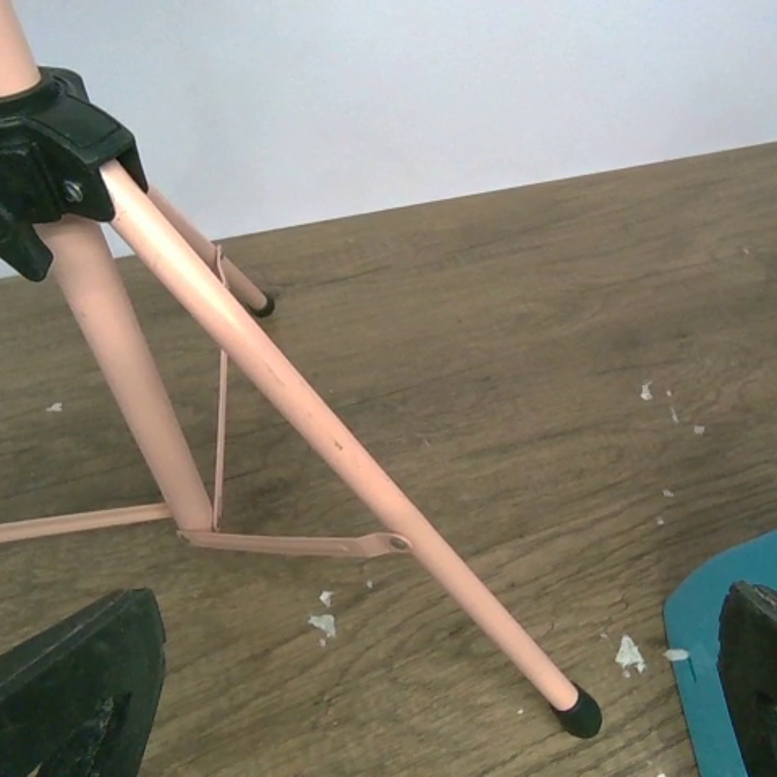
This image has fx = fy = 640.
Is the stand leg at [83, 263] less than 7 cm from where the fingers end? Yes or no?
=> No
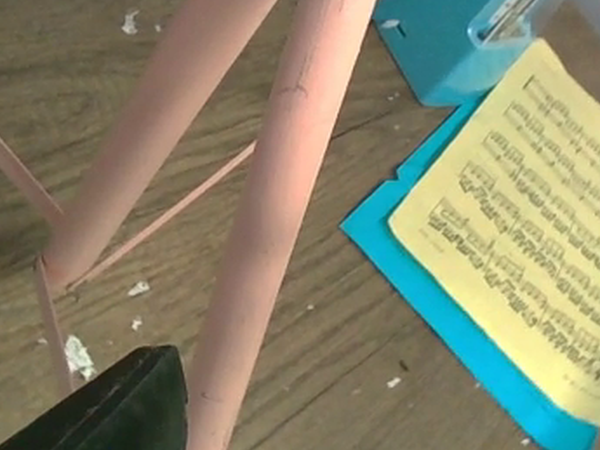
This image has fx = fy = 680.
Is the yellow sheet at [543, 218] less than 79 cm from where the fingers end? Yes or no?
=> Yes
